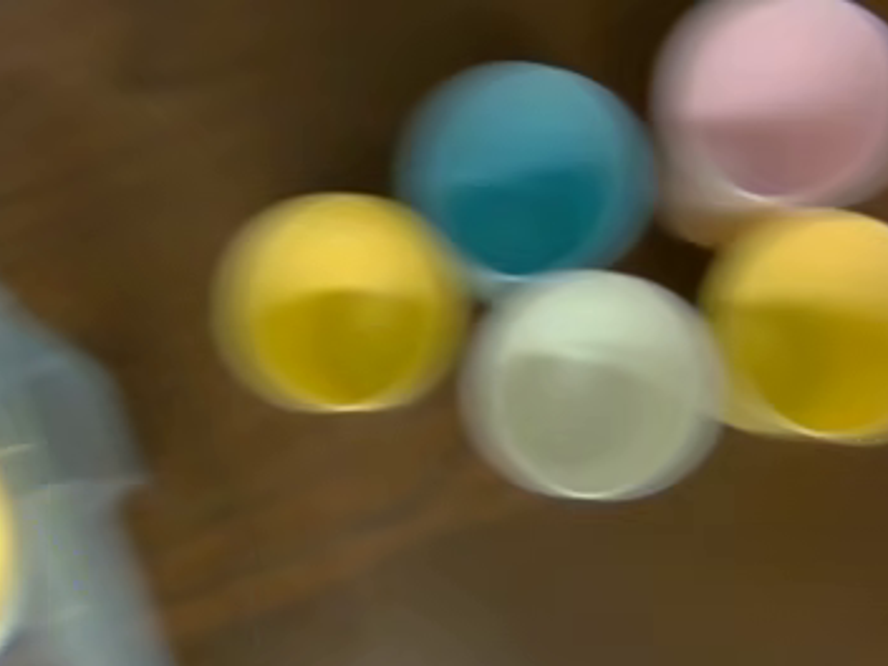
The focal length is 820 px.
Operator: Width across the container at [594, 364], please. Round it.
Robot: I'd estimate 0.08 m.
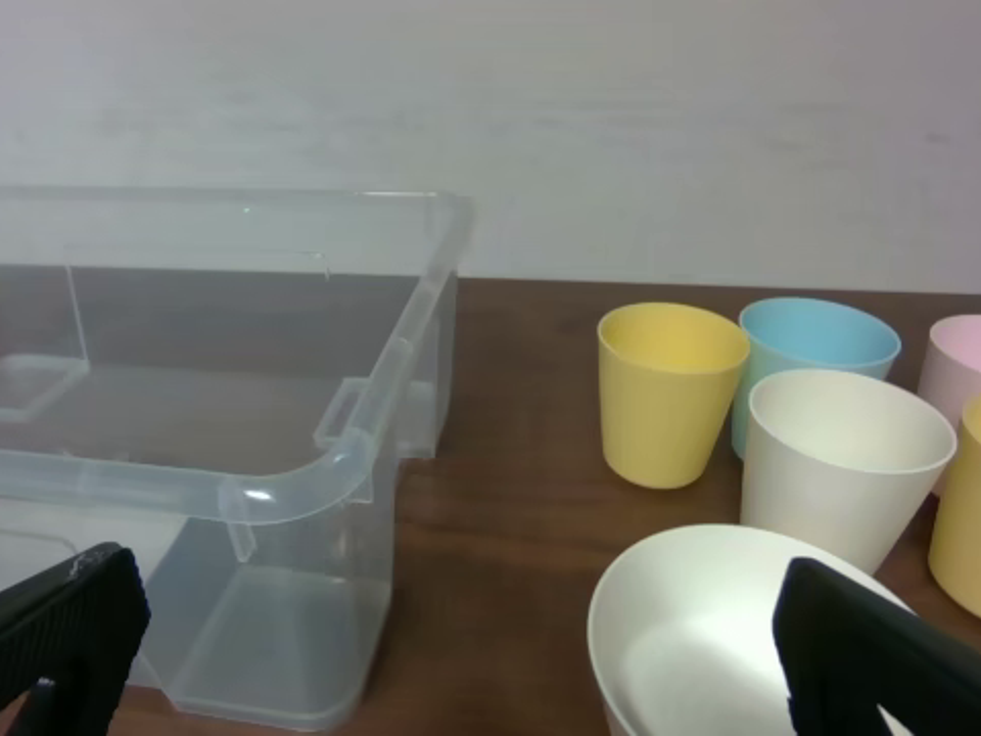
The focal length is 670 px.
Operator: Width across the yellow cup at [675, 348], please. Round it.
Robot: I'd estimate 0.06 m.
